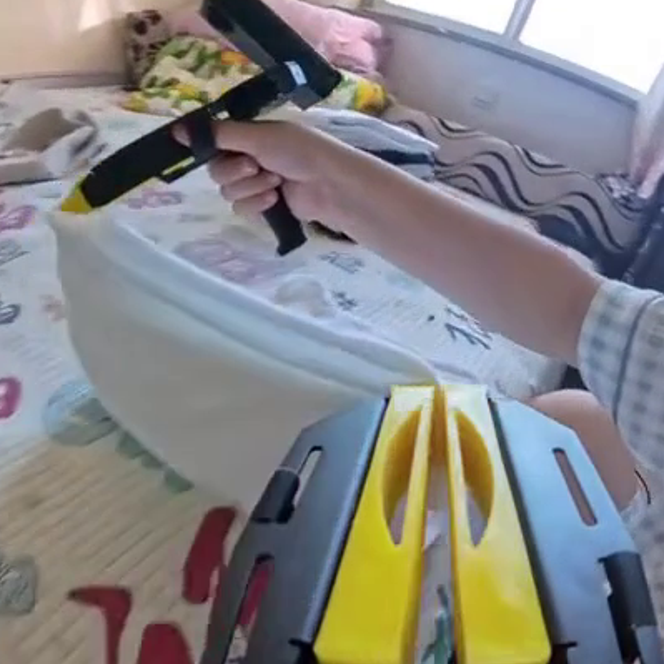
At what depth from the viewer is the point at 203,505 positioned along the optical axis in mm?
360

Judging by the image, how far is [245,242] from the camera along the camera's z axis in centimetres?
78.2

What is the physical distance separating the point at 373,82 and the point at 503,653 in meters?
1.977

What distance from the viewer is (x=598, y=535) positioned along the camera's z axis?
67 mm

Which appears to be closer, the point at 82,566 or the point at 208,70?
the point at 82,566

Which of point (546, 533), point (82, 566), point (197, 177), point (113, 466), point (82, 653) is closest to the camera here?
point (546, 533)

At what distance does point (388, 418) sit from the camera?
0.106 metres

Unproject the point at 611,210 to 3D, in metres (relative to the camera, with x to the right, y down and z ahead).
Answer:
(0.907, -0.429, 1.341)

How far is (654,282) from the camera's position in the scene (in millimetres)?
1089

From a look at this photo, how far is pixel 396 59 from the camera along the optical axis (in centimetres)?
190.5

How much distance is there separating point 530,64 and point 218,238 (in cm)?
161.0

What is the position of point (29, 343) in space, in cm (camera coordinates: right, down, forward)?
(-34.4, 0.6, 48.0)

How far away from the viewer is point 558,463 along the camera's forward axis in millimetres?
84

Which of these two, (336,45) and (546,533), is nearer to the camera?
(546,533)

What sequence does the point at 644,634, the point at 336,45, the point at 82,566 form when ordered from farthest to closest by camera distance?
the point at 336,45 → the point at 82,566 → the point at 644,634

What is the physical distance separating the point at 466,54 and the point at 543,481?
2135 mm

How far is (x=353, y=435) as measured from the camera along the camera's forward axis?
101 mm

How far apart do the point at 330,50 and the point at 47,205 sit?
134.8 cm

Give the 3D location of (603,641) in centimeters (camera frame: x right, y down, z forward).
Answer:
(3.8, 4.5, 5.0)

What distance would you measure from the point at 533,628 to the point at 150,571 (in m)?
0.310

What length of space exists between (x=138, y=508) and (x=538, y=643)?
353 millimetres

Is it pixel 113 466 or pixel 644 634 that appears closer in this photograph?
pixel 644 634

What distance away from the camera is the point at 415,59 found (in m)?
1.866
